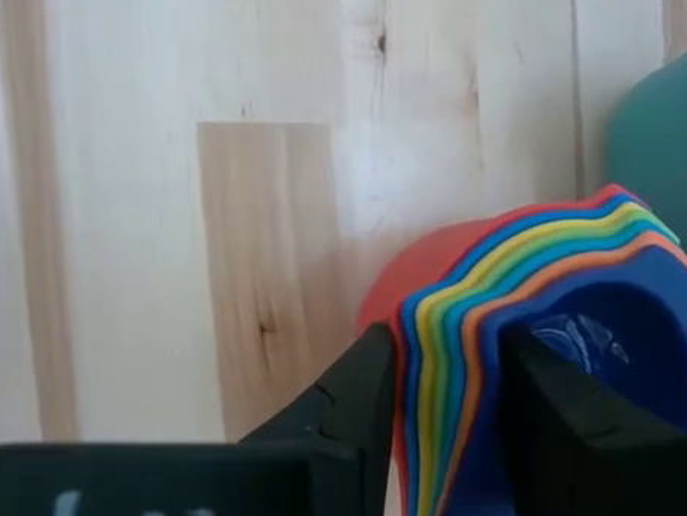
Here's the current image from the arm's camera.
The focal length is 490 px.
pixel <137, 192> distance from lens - 12.8 centimetres
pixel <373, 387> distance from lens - 7.4 centimetres
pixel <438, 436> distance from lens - 9.1 centimetres
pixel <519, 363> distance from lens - 8.1 centimetres
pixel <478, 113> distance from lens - 14.8 centimetres
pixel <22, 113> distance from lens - 12.3 centimetres
